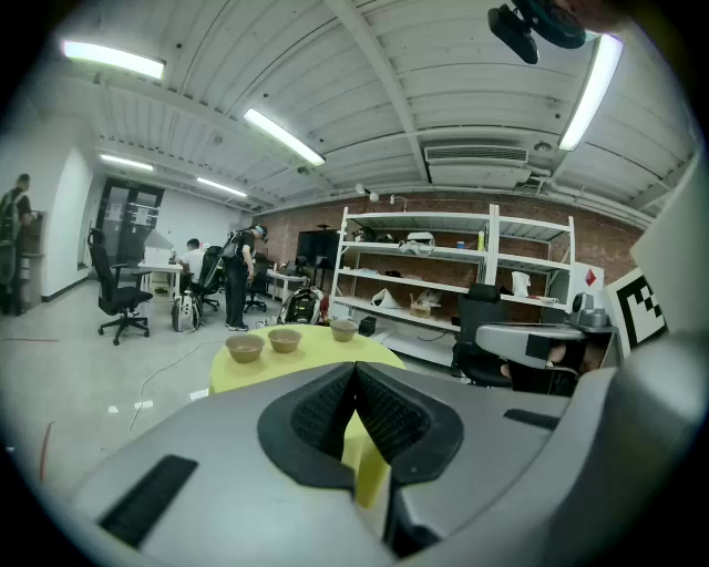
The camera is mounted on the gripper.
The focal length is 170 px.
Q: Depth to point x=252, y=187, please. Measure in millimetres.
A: approx. 3893 millimetres
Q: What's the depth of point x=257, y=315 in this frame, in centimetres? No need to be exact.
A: approx. 292 centimetres
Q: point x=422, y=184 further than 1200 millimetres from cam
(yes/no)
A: yes
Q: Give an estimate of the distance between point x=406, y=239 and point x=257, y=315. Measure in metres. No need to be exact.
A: approx. 3.05 metres
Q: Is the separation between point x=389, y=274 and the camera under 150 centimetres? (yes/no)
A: no
